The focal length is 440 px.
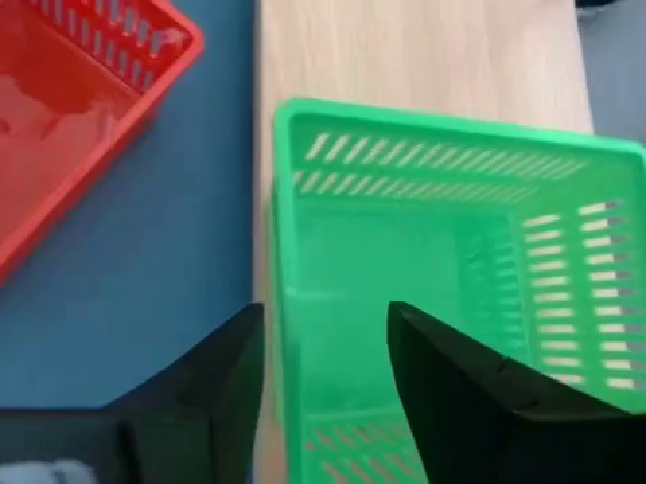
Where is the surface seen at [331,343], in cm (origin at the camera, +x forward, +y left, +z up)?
(18.2, -0.3, -4.2)

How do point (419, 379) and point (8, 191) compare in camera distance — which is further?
point (8, 191)

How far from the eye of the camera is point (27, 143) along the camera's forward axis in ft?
0.61

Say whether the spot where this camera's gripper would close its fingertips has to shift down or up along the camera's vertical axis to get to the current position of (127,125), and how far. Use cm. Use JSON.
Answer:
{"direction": "up", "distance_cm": 6.3}

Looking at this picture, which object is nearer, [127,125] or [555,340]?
[127,125]

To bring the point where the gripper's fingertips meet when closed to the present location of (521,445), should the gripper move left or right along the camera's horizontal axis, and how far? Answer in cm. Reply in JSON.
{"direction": "right", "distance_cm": 2.5}

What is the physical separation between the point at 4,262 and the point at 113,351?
0.235 ft

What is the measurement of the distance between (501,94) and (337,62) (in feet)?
0.31

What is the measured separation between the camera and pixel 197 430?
50 millimetres

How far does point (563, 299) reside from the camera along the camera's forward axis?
0.21 metres

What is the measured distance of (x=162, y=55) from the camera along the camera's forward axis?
0.18 m

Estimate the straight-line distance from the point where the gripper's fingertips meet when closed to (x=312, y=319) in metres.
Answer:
0.07

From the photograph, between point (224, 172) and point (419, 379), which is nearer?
point (419, 379)

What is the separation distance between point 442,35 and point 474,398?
214 mm

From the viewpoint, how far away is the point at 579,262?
0.667 ft

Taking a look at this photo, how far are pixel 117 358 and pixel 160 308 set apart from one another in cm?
2.9

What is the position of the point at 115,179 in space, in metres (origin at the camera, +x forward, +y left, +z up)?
(0.201, 0.100, 0.030)

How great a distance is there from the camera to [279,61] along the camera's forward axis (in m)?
0.20

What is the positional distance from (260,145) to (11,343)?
136 millimetres

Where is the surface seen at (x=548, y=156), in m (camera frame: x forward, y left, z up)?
(0.172, -0.084, 0.032)

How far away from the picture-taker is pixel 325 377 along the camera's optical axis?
17.8 centimetres

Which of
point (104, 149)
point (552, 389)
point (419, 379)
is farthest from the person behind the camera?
point (104, 149)

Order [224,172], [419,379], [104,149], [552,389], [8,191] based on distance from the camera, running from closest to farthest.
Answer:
[552,389] → [419,379] → [104,149] → [8,191] → [224,172]

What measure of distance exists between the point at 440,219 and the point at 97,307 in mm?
166

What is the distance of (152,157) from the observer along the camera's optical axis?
8.27 inches

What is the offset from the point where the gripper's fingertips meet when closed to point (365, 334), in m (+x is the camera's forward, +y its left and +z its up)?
(0.080, -0.018, -0.020)

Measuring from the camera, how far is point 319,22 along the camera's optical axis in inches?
8.10
